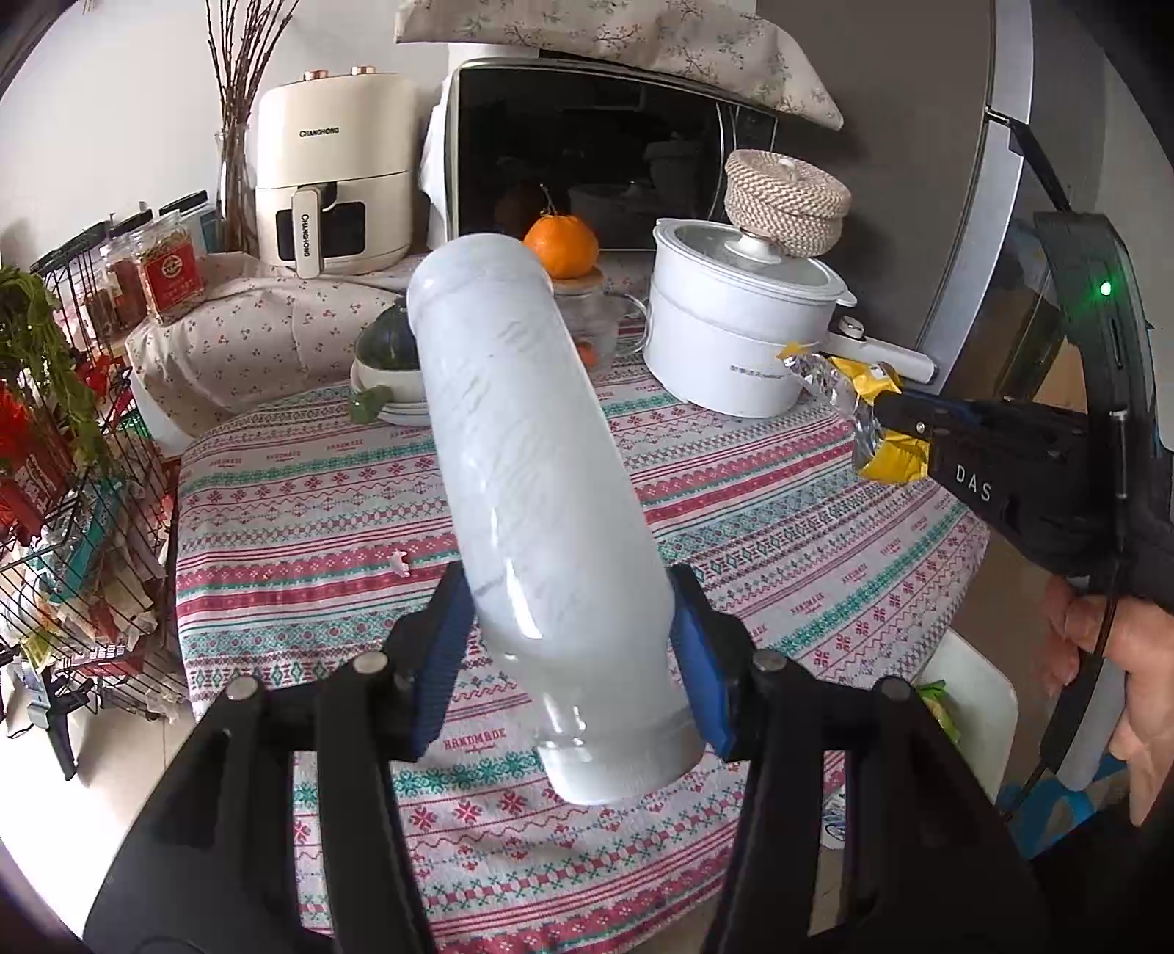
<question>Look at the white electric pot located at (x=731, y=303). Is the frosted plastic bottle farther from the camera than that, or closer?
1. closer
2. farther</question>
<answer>1.</answer>
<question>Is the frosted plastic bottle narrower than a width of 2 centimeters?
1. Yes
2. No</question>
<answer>2.</answer>
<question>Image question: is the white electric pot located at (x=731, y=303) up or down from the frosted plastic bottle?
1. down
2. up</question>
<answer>2.</answer>
